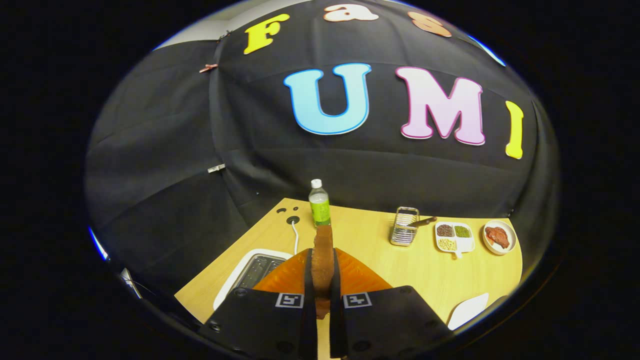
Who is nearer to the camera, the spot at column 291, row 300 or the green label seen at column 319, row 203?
the spot at column 291, row 300
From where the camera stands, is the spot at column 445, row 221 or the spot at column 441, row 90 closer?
the spot at column 441, row 90
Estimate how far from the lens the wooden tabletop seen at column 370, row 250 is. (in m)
about 0.446 metres
